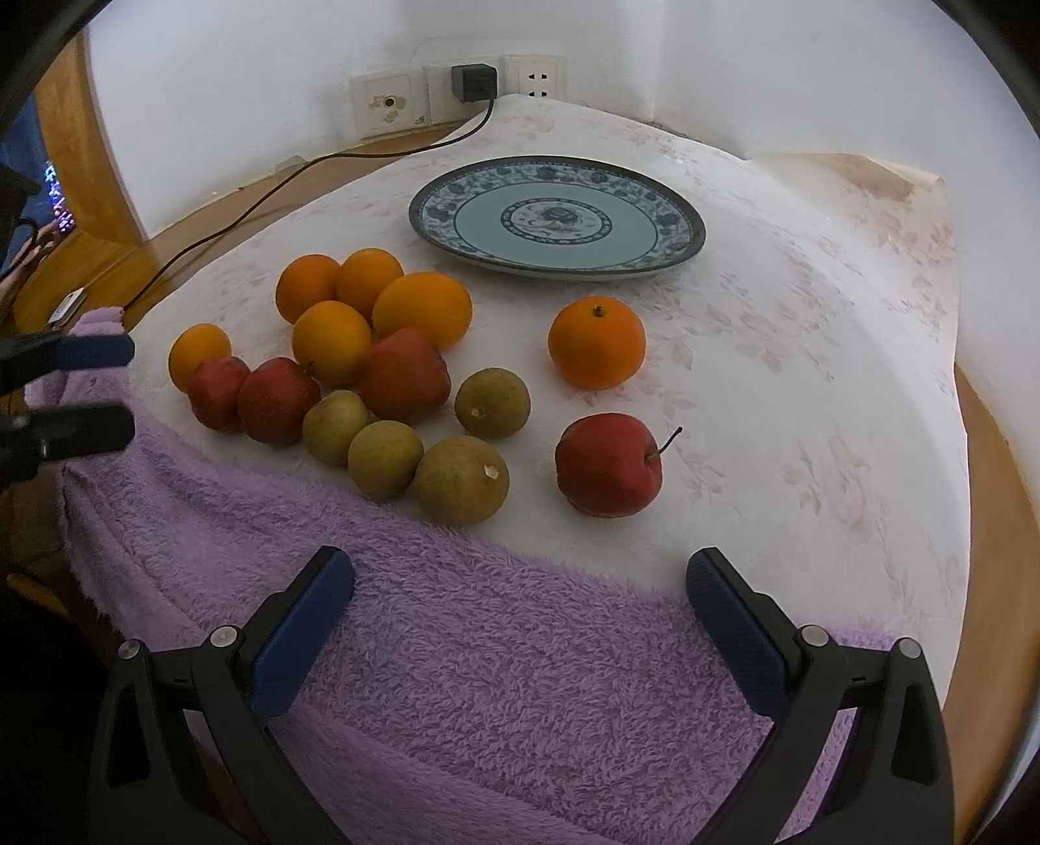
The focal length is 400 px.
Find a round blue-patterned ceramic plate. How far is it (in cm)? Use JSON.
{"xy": [676, 254], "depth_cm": 18.5}
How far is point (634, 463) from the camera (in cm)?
10.3
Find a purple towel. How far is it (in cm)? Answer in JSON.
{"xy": [488, 650], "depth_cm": 9.5}
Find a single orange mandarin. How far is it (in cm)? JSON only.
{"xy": [597, 342], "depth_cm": 13.1}
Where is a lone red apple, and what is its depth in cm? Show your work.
Position in the image: (608, 465)
Opposite edges: (556, 465), (662, 465)
Size in the image = 662 − 556 = 106 px
True size ≈ 3.0 cm
Distance from the camera = focal length × true size / size in the image = 400 × 3.0 / 106 = 11.3 cm
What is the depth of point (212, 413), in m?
0.121
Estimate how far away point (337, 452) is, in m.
0.121
